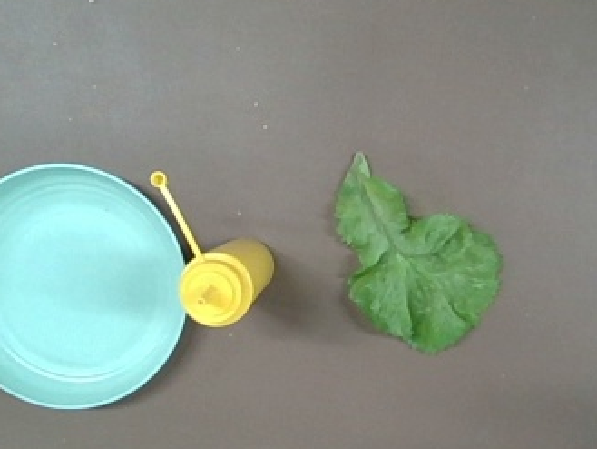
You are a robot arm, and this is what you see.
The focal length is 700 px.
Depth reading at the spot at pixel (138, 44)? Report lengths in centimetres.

58.8cm

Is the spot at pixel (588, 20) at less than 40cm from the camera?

No

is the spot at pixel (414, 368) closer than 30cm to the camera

No

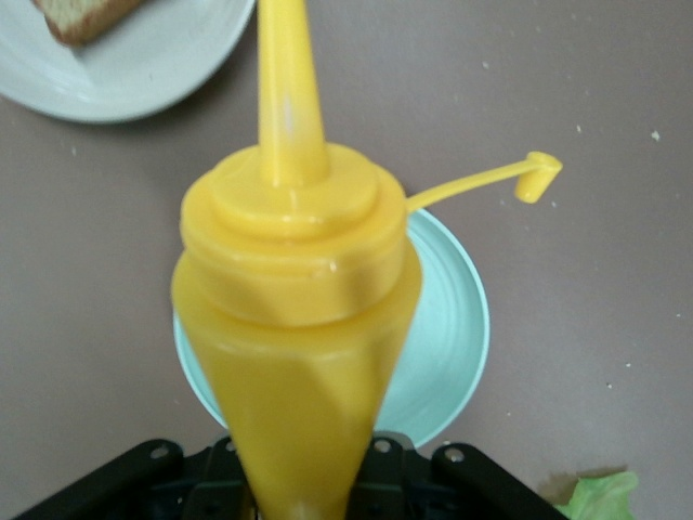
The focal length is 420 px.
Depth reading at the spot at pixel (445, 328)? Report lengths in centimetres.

27.8cm

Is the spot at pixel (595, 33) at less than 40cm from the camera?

Yes

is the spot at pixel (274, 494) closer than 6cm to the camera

No

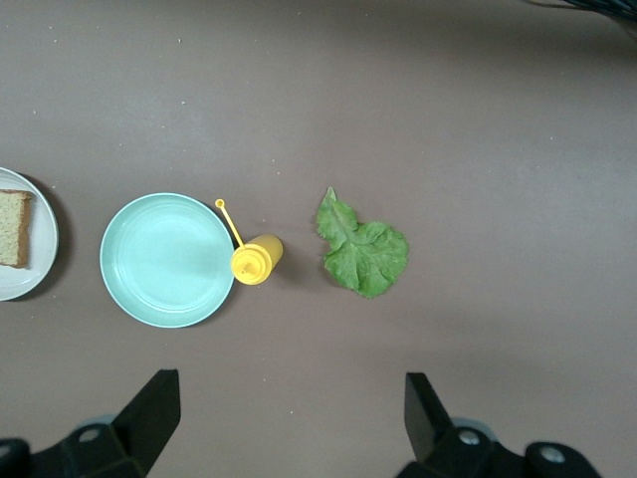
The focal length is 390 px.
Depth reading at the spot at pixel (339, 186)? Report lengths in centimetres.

57.4cm

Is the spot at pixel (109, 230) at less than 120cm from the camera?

Yes

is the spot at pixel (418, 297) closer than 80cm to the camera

Yes

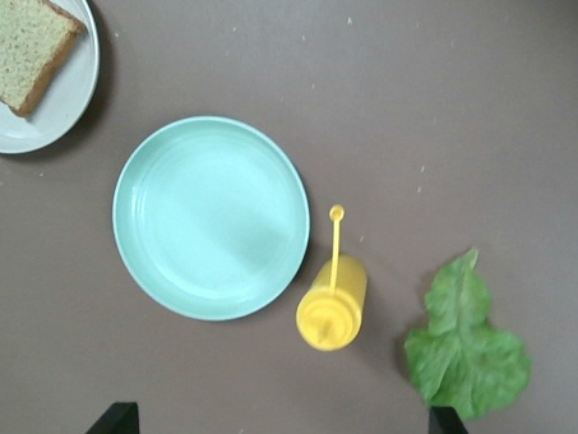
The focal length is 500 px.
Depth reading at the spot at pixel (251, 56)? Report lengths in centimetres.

49.1cm

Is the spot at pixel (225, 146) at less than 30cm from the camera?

No

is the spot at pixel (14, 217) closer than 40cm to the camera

No

